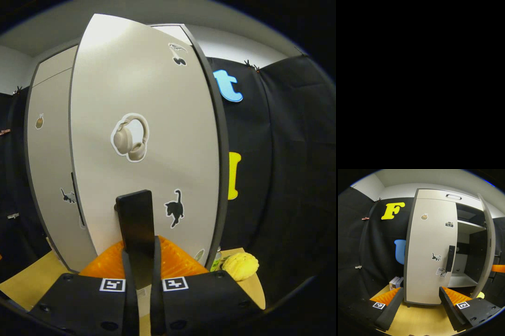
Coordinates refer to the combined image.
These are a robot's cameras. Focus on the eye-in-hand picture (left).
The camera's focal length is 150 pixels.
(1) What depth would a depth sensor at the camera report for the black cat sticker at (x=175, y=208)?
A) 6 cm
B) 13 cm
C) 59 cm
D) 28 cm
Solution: B)
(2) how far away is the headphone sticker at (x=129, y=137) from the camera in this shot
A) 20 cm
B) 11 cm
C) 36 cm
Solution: B)
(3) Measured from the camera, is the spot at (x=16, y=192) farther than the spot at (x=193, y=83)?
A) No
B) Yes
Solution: B)
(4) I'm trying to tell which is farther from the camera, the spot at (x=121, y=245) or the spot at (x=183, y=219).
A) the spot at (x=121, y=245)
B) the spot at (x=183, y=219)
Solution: B)
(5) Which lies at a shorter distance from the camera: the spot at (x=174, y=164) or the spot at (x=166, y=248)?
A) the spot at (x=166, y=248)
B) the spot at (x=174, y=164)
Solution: A)
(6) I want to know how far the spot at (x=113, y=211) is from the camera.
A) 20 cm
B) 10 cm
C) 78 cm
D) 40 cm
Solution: B)
